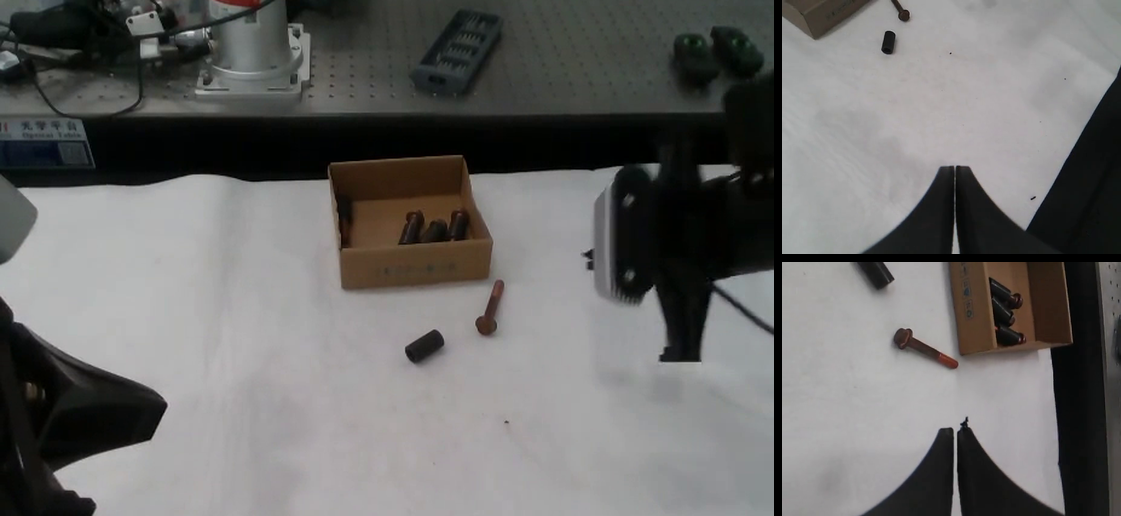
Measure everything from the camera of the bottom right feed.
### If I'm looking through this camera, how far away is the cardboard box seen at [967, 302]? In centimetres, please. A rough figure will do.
26 cm, roughly.

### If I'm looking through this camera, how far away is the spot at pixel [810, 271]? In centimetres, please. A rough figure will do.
20 cm, roughly.

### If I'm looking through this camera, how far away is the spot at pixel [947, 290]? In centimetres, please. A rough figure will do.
29 cm, roughly.

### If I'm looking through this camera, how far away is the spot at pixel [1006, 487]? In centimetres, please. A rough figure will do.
7 cm, roughly.

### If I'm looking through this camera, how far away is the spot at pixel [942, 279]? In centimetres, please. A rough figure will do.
28 cm, roughly.

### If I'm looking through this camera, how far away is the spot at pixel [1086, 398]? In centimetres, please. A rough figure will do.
46 cm, roughly.

